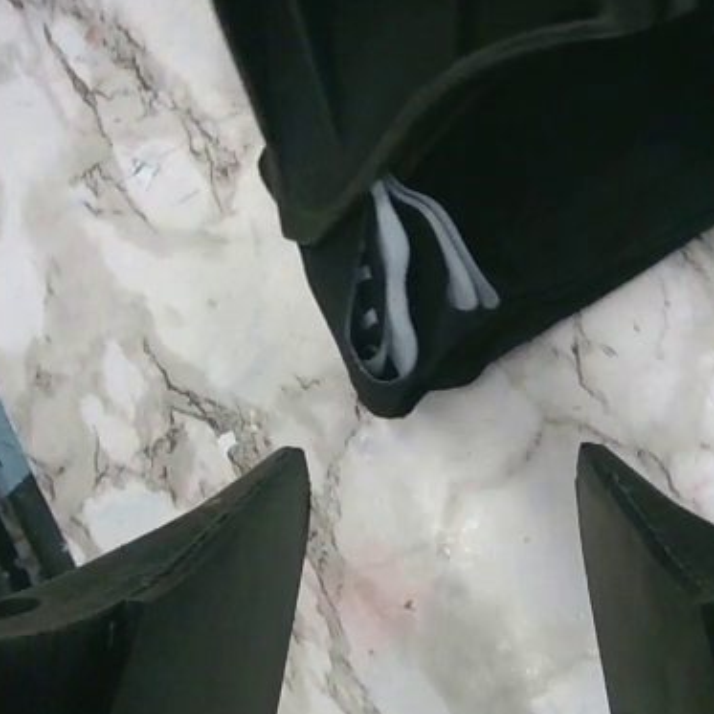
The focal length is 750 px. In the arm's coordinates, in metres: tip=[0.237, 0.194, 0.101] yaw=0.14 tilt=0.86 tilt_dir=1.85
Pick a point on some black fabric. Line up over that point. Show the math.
Black fabric: pixel (600, 154)
Spot straight below the gripper: (495, 418)
Gap right in the image ≈ 0.033 m
Gap up in the image ≈ 0.074 m
Image right, in the arm's axes = (cos(yaw), sin(yaw)) = (cos(0.14), sin(0.14)) = (0.990, 0.140)
Image up, in the arm's axes = (-sin(yaw), cos(yaw)) = (-0.140, 0.990)
Move = gap right × image right + gap up × image up = 0.033 × (0.990, 0.140) + 0.074 × (-0.140, 0.990) = (0.022, 0.078) m
New position = tip + move = (0.237, 0.194) + (0.022, 0.078) = (0.259, 0.272) m
Length of the move = √(0.022² + 0.078²) = 0.081 m
Lined up before moving (within 0.02 m)? 0.081 ≥ 0.02, so no
